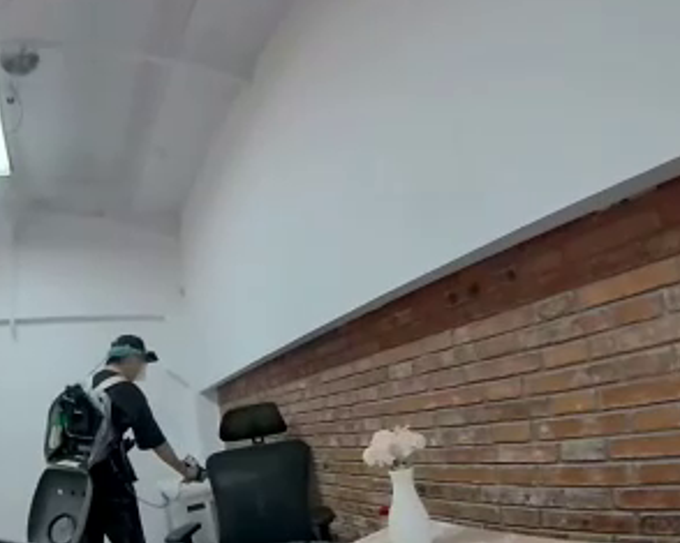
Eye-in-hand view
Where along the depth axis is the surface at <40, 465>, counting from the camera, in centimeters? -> 181.6 cm
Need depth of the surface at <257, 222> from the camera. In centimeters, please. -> 184.4 cm
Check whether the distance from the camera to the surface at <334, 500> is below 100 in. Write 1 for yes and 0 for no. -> 1
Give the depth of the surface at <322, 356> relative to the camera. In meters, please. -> 1.551 m
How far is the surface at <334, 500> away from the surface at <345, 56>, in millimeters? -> 1882 mm
